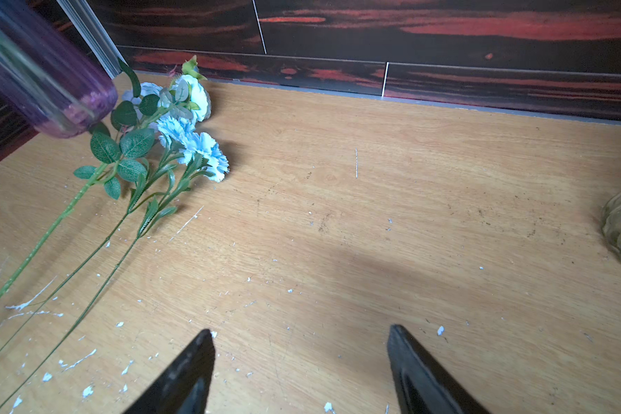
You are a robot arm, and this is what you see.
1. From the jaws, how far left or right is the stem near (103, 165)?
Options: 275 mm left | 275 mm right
275 mm left
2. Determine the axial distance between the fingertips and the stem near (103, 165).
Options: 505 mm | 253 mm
253 mm
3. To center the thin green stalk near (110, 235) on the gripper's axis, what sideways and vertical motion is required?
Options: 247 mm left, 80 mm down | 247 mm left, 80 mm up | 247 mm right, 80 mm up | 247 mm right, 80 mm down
247 mm left, 80 mm down
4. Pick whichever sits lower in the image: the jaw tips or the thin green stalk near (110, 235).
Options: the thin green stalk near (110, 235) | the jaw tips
the jaw tips
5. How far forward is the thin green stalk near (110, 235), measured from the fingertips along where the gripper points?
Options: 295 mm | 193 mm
193 mm
